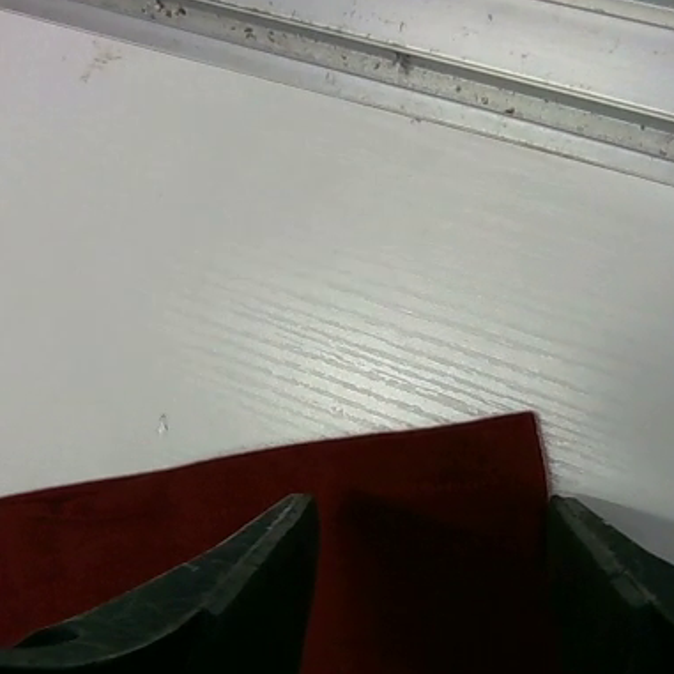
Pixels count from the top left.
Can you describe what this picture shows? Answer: A dark red cloth lies on a white wood-grain surface beneath two dark gripper fingers, with a scuffed pale metal-looking strip along the top.
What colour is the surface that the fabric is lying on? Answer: White or pale grey
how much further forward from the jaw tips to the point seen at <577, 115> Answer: 0.074 m
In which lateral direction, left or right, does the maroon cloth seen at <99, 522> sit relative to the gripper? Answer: left
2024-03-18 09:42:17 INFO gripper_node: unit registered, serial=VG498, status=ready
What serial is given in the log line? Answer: The serial given is VG498.
